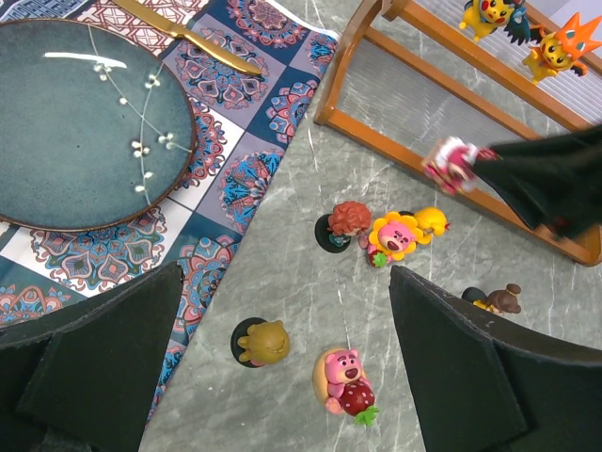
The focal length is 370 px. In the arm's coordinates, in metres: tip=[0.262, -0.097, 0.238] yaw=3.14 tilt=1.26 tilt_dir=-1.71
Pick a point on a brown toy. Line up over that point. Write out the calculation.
Brown toy: at (260, 343)
Spot straight below the gripper: (201, 322)
Error right in the picture ≈ 0.044 m
Error up in the picture ≈ -0.019 m
Picture right, in the arm's axes = (cos(yaw), sin(yaw)) = (cos(3.14), sin(3.14)) = (-1.000, 0.002)
Picture up, in the arm's axes = (-sin(yaw), cos(yaw)) = (-0.002, -1.000)
Move = error right · picture right + error up · picture up = 0.044 · (-1.000, 0.002) + (-0.019) · (-0.002, -1.000) = (-0.044, 0.019) m
Goal = tip + move = (0.262, -0.097) + (-0.044, 0.019) = (0.218, -0.078) m
Distance to move = √((-0.044)² + 0.019²) = 0.048 m
Lined up already (within 0.02 m)? 0.048 ≥ 0.02, so no
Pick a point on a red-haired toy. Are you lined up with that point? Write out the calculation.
Red-haired toy: at (350, 220)
Spot straight below the gripper: (201, 322)
Error right in the picture ≈ 0.132 m
Error up in the picture ≈ 0.103 m
Picture right, in the arm's axes = (cos(yaw), sin(yaw)) = (cos(3.14), sin(3.14)) = (-1.000, 0.002)
Picture up, in the arm's axes = (-sin(yaw), cos(yaw)) = (-0.002, -1.000)
Move = error right · picture right + error up · picture up = 0.132 · (-1.000, 0.002) + 0.103 · (-0.002, -1.000) = (-0.132, -0.103) m
Goal = tip + move = (0.262, -0.097) + (-0.132, -0.103) = (0.130, -0.200) m
Distance to move = √((-0.132)² + (-0.103)²) = 0.167 m
Lined up (within 0.02 m)? 0.167 ≥ 0.02, so no
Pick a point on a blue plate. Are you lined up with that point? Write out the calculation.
Blue plate: at (80, 85)
Spot straight below the gripper: (201, 322)
Error right in the picture ≈ -0.139 m
Error up in the picture ≈ 0.215 m
Picture right, in the arm's axes = (cos(yaw), sin(yaw)) = (cos(3.14), sin(3.14)) = (-1.000, 0.002)
Picture up, in the arm's axes = (-sin(yaw), cos(yaw)) = (-0.002, -1.000)
Move = error right · picture right + error up · picture up = -0.139 · (-1.000, 0.002) + 0.215 · (-0.002, -1.000) = (0.139, -0.215) m
Goal = tip + move = (0.262, -0.097) + (0.139, -0.215) = (0.401, -0.312) m
Distance to move = √(0.139² + (-0.215)²) = 0.256 m
Lined up (within 0.02 m)? 0.256 ≥ 0.02, so no
